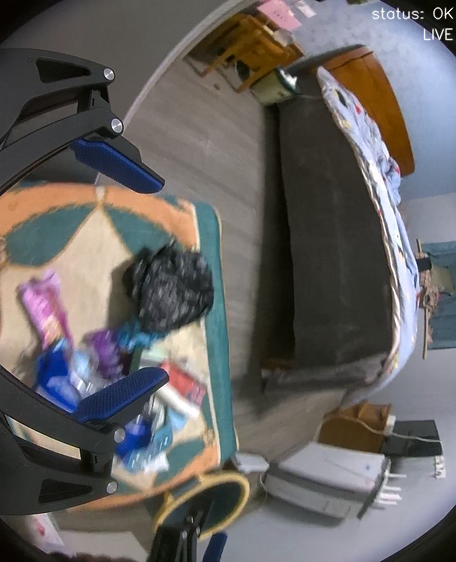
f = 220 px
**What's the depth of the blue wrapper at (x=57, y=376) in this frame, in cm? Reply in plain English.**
14.9 cm, roughly.

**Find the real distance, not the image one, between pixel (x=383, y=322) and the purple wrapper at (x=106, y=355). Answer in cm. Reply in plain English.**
Close to 70.7 cm.

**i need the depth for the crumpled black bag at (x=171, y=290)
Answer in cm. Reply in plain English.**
That's 28.5 cm.

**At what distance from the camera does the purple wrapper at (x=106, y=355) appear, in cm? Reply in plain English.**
The purple wrapper at (x=106, y=355) sits about 22.4 cm away.

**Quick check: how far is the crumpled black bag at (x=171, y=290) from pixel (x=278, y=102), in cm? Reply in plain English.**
151.7 cm

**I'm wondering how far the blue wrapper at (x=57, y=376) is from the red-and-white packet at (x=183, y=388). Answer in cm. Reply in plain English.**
Roughly 17.6 cm in a straight line.

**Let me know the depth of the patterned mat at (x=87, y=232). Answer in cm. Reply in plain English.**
Close to 24.2 cm.

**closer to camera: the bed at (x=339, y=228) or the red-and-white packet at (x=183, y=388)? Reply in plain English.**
Looks like the red-and-white packet.

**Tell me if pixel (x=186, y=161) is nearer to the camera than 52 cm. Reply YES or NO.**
NO

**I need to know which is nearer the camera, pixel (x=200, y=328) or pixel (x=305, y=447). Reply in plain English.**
Closer: pixel (x=200, y=328)

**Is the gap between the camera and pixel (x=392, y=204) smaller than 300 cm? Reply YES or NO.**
YES

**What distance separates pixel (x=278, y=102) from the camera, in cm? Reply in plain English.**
It's roughly 106.1 cm from the lens.

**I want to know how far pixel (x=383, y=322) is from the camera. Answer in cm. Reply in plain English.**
About 52.9 cm from the camera.

